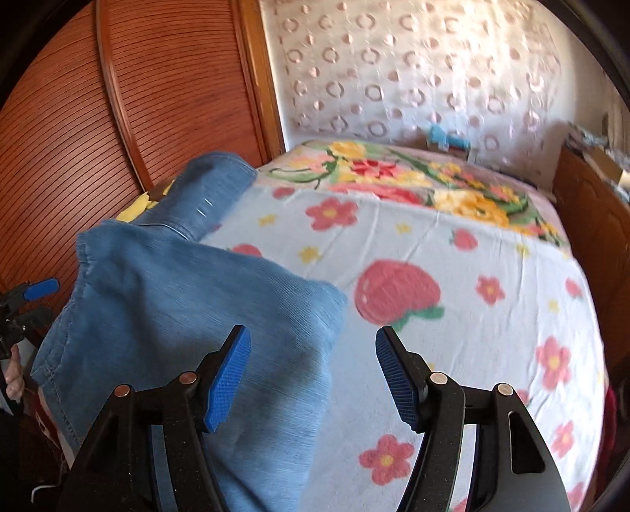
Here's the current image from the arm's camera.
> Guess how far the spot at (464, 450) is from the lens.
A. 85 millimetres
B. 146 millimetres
B.
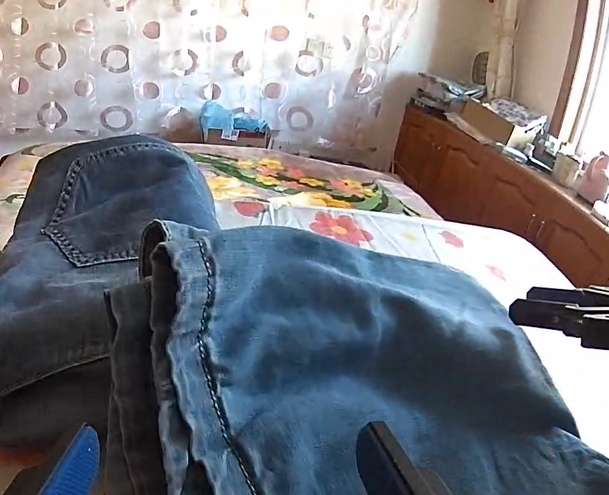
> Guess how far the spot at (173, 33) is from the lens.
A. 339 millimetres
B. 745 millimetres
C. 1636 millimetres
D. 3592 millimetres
C.
